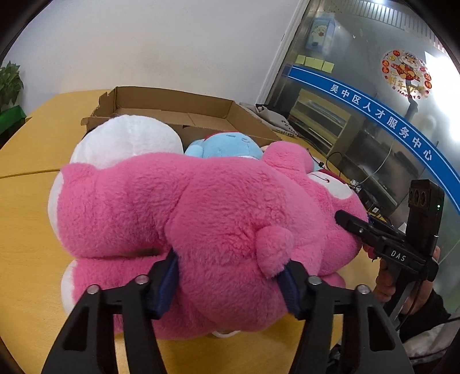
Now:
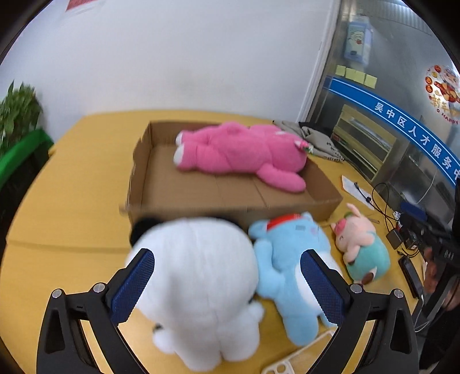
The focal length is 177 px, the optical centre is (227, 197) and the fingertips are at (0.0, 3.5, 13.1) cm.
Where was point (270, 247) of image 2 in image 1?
[200, 150]
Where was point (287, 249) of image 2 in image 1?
[215, 149]
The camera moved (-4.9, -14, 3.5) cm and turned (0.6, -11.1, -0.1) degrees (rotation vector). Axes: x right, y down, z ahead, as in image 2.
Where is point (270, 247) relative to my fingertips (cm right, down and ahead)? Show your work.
Same point in image 1: (200, 150)
Lens distortion: small
With the camera's turn undone = (200, 150) rotated by (-0.6, 11.1, 0.1) degrees = (235, 152)
Parallax in y = 152 − 247 = -95 px
Pixels from centre = 152 − 197 = -45 px
Depth = (focal length × move down − pixels from centre × move ahead) ÷ parallax = (177 × (-14) − (-45) × 3.5) ÷ (-95) = (-2478 − (-157.5)) ÷ (-95) = -2320.5 ÷ (-95) = 24.4 cm
Right of the camera ≈ 6.2 cm
Down from the camera ≈ 7.3 cm
Offset = (right, down, depth) − fingertips = (6.2, 7.3, 24.4) − (0.0, 3.5, 13.1) = (6.2, 3.8, 11.3) cm
Between the fingers? no
